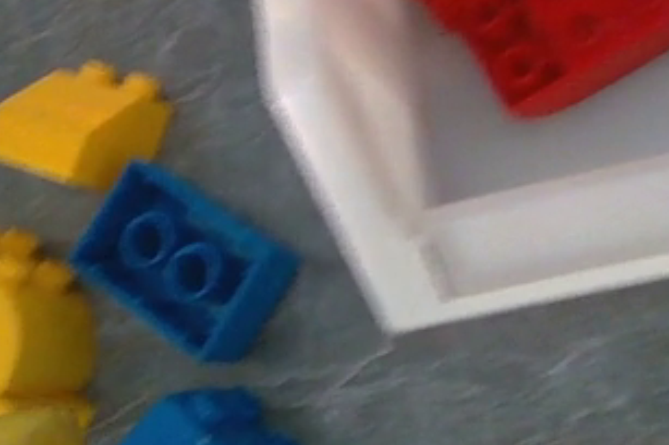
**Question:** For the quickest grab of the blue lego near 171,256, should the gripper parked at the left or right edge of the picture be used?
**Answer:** left

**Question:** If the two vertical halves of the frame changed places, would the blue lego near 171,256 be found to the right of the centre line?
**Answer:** yes

